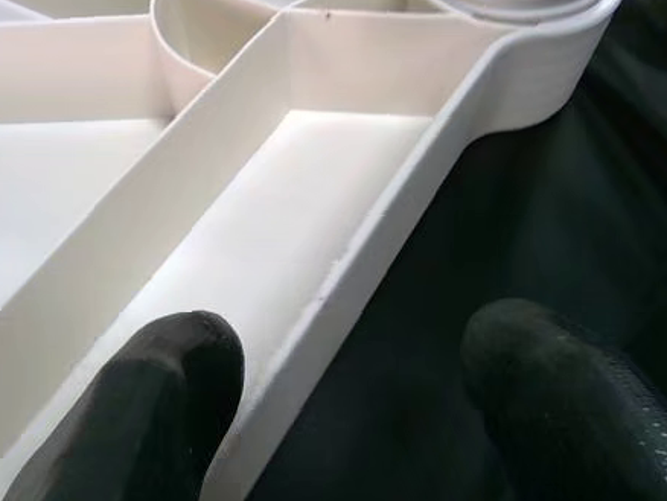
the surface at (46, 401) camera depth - 133 mm
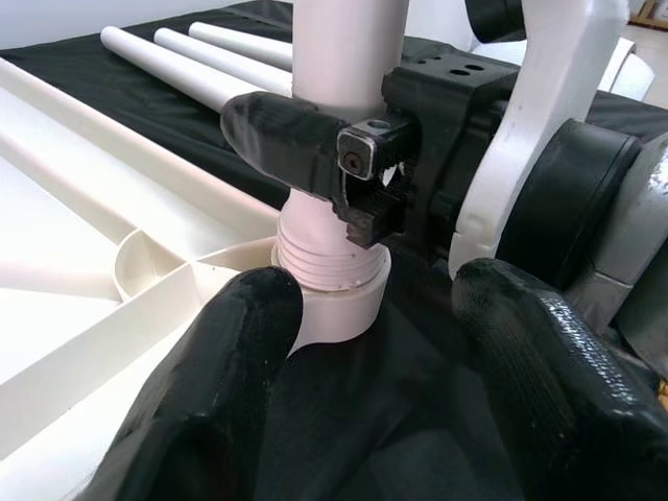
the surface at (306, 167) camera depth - 115 mm
